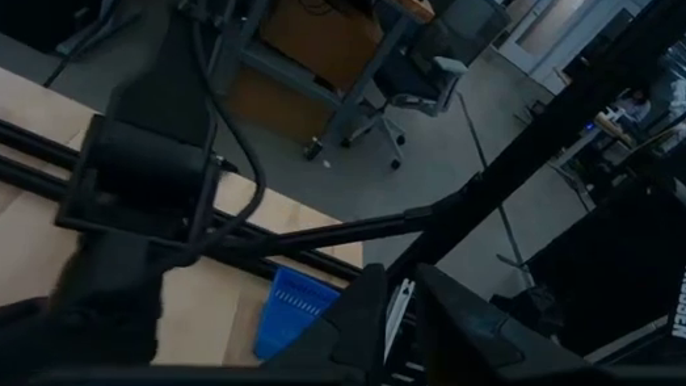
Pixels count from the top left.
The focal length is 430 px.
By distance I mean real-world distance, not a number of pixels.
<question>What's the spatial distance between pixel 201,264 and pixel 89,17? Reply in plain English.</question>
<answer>A string stretched from pixel 201,264 to pixel 89,17 would measure 85.4 inches.</answer>
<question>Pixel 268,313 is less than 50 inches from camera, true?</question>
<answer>Yep.</answer>
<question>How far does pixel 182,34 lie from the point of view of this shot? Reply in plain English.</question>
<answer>The depth of pixel 182,34 is 11.3 inches.</answer>
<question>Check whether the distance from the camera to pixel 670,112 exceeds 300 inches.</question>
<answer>Nope.</answer>
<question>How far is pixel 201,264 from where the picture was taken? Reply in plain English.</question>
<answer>The range from the camera to pixel 201,264 is 22.7 inches.</answer>
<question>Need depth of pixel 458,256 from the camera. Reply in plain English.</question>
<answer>The range from the camera to pixel 458,256 is 106.3 inches.</answer>
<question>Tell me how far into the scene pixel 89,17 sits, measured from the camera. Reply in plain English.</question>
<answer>The camera sees pixel 89,17 at a depth of 86.7 inches.</answer>
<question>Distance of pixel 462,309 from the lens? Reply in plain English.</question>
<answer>Looking through the camera, pixel 462,309 is about 3.0 inches away.</answer>
